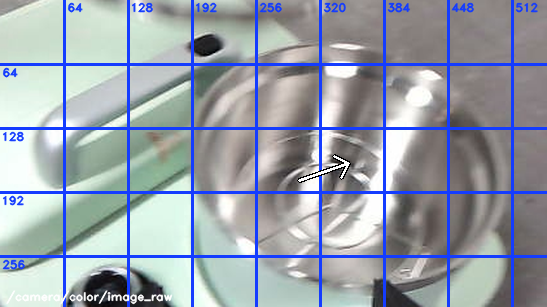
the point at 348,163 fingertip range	24 cm.
